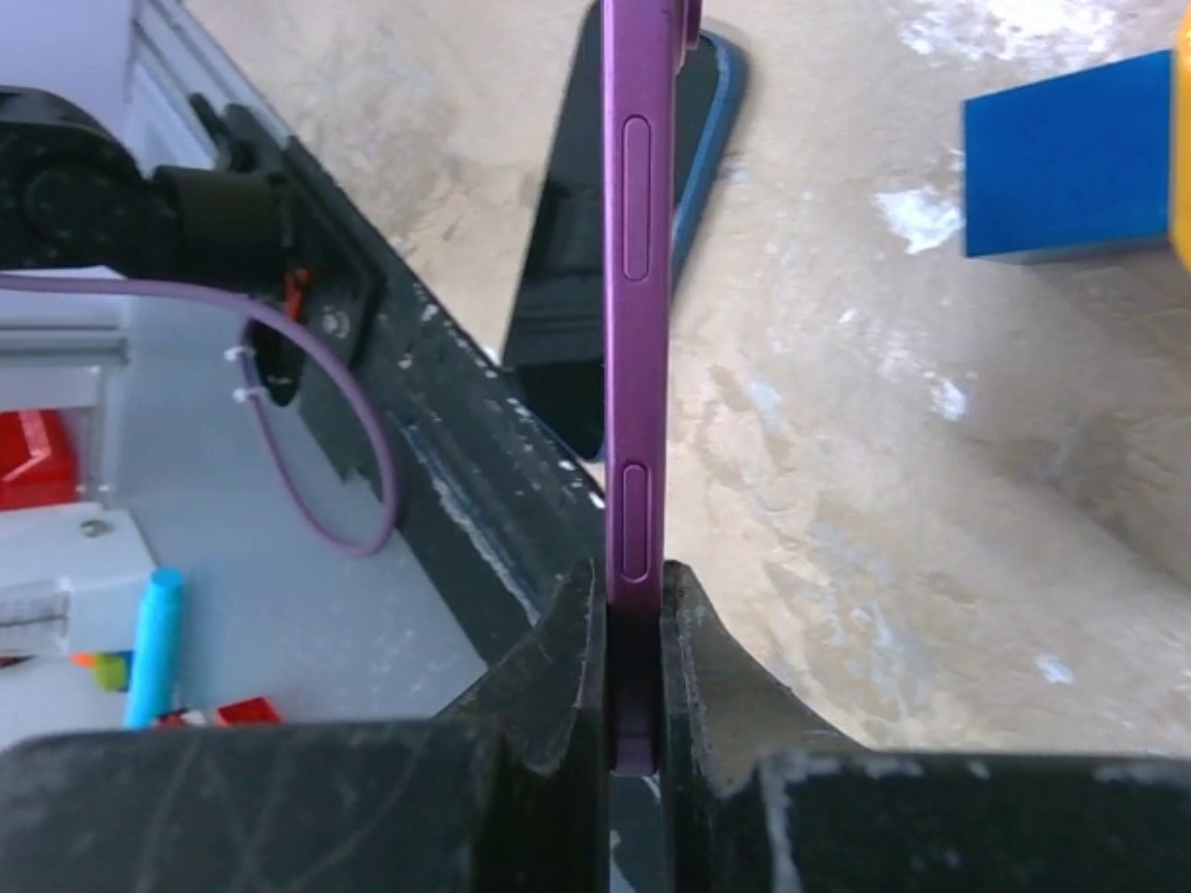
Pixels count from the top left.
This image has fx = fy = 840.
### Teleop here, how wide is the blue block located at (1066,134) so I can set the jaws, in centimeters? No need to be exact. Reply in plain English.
The physical width of the blue block located at (1066,134) comes out to 4 cm.

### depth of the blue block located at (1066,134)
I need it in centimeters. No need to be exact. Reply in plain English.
The z-distance from the camera to the blue block located at (1066,134) is 16 cm.

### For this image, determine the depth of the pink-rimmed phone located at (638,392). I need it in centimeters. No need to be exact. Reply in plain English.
From where the picture was taken, the pink-rimmed phone located at (638,392) is about 10 cm away.

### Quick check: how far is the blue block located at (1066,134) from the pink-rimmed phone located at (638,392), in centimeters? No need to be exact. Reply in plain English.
The pink-rimmed phone located at (638,392) lies at a distance from the blue block located at (1066,134) of about 11 cm.

